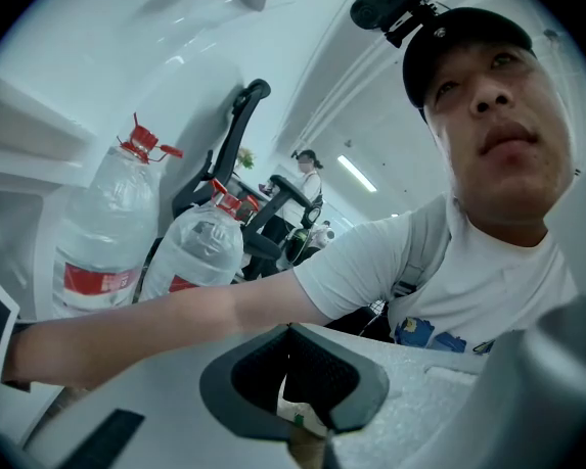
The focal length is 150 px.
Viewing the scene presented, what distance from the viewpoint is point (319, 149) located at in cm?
318.9

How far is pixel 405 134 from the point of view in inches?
79.03

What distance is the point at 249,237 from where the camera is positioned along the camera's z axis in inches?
25.54

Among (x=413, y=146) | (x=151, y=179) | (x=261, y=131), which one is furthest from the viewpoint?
(x=413, y=146)

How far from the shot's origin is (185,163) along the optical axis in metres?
0.704

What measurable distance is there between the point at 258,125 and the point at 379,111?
1.974 meters

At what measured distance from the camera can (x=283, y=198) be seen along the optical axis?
0.673 m

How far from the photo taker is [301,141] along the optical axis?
2.860m

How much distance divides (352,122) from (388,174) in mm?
1393

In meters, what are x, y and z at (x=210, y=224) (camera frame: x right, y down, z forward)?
(-0.221, -0.029, 0.383)

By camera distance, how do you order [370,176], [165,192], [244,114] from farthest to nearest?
[370,176]
[165,192]
[244,114]

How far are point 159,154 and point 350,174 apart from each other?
12.504ft

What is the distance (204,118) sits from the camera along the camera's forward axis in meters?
0.600

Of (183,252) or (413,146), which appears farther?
(413,146)

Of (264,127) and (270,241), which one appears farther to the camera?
(264,127)

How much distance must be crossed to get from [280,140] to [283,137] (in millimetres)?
115

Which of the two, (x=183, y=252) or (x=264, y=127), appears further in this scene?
(x=264, y=127)

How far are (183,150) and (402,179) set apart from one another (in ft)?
12.288

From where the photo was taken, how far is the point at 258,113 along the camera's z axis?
1.157m

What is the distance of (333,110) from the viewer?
2.039 meters

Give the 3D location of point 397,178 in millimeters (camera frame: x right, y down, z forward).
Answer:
(2266, -1248, 2924)

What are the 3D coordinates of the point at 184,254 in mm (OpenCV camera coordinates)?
(-274, 49, 340)

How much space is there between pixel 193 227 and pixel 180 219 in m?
0.056
